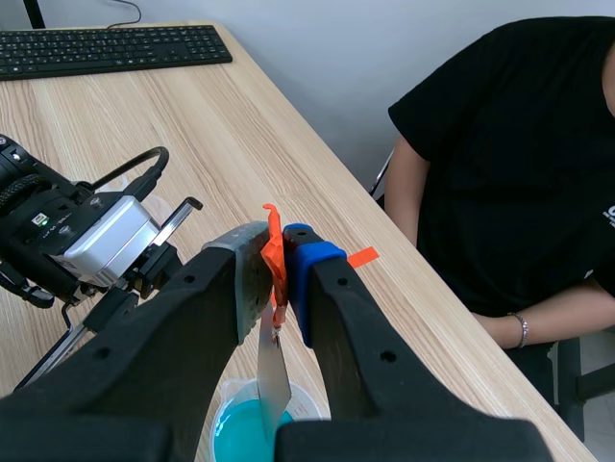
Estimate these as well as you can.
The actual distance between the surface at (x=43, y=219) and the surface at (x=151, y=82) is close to 508 mm.
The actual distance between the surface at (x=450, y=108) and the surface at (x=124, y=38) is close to 611 mm.
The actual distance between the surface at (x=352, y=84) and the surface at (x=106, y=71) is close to 530 mm.
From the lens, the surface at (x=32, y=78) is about 591 mm away.
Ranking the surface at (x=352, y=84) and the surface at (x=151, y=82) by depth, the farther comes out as the surface at (x=352, y=84).
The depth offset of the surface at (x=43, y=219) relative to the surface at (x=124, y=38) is -454 mm.
